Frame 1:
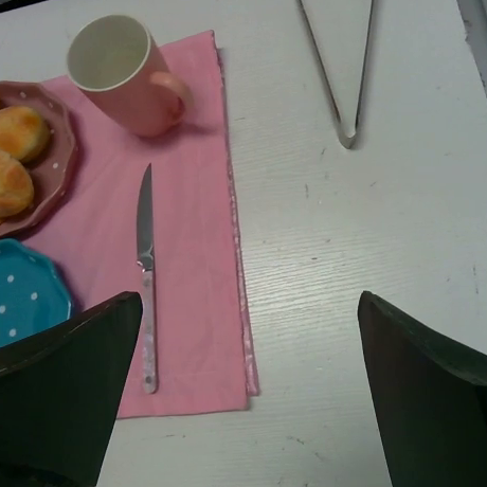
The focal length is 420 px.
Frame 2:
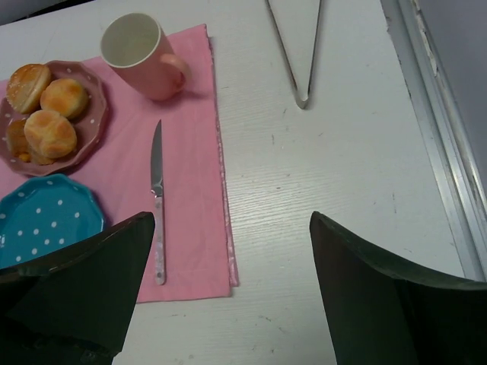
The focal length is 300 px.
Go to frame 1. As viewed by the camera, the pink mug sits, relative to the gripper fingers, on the left.
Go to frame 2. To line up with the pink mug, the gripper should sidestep left.
